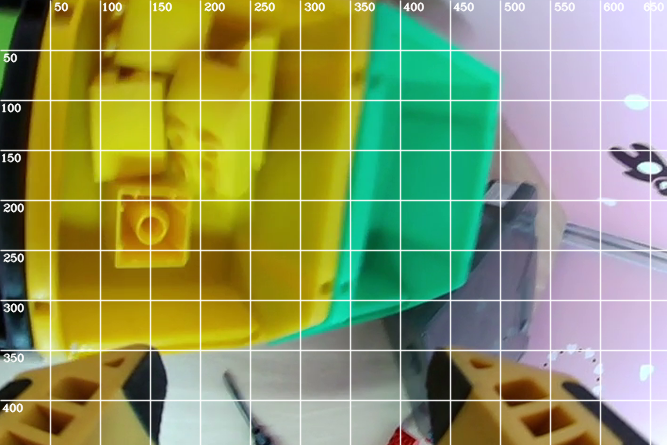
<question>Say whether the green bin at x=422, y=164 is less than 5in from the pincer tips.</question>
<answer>No</answer>
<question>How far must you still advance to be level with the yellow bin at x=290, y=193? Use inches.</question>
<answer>3.8in</answer>
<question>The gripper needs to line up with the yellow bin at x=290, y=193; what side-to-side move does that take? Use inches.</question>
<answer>Left by 0.1in</answer>
